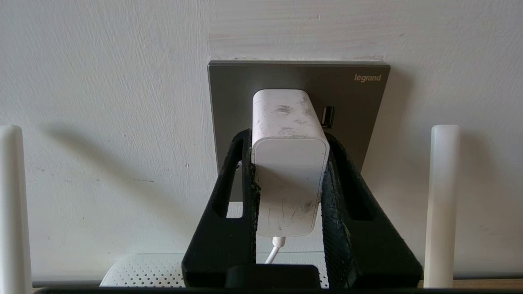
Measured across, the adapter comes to 3 cm.
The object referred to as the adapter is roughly 7 cm long.
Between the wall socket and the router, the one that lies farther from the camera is the router.
